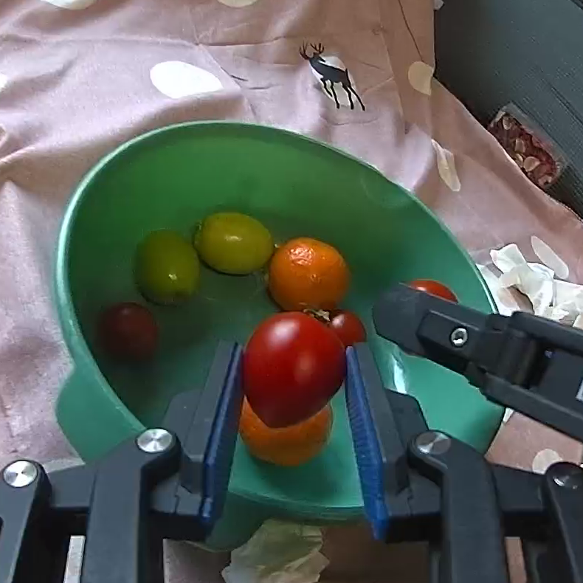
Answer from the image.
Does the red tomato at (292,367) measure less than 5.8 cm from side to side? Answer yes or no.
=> yes
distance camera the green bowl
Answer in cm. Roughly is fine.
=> It's about 22 cm away.
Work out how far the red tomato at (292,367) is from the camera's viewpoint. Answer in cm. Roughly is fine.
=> Roughly 11 cm from the viewpoint.
